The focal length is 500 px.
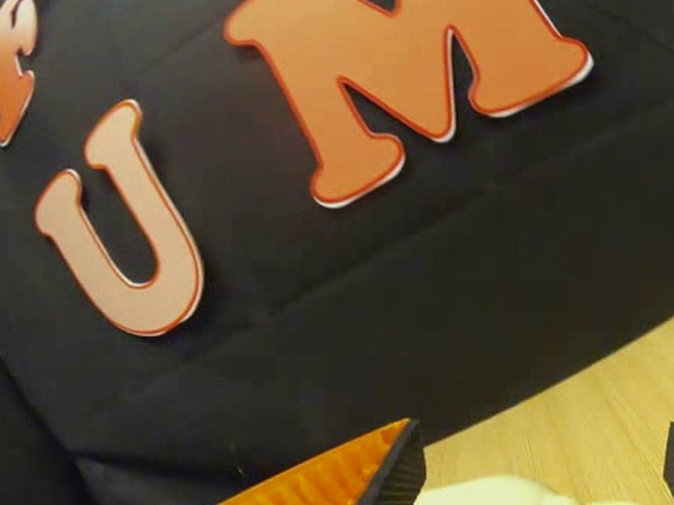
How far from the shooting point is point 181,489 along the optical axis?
0.817 meters

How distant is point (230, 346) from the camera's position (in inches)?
27.88

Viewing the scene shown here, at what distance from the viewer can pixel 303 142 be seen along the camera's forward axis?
0.614 m

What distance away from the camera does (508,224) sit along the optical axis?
592 mm

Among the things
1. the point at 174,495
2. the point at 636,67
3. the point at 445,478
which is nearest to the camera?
the point at 636,67

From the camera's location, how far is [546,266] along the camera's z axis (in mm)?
596

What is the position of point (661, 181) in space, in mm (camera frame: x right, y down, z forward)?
(420, -108, 530)

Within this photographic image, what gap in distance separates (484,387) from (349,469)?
0.599m

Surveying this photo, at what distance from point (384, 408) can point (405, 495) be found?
1.981ft

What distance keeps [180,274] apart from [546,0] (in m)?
0.649

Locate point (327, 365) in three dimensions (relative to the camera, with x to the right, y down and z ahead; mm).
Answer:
(-21, 181, 689)

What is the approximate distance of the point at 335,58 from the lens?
0.578 meters

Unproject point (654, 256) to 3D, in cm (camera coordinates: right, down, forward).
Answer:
(42.9, 1.0, 56.1)

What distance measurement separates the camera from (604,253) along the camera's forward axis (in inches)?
22.66

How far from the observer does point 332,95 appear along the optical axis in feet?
1.936

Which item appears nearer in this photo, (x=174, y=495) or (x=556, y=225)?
(x=556, y=225)

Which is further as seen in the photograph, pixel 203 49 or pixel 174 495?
pixel 174 495

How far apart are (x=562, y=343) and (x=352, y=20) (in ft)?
1.885

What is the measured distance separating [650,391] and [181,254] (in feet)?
2.128

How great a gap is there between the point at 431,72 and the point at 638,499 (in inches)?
23.01

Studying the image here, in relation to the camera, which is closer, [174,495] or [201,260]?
[201,260]

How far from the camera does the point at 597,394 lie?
1.782 ft

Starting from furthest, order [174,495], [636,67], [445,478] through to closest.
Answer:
[174,495] → [445,478] → [636,67]
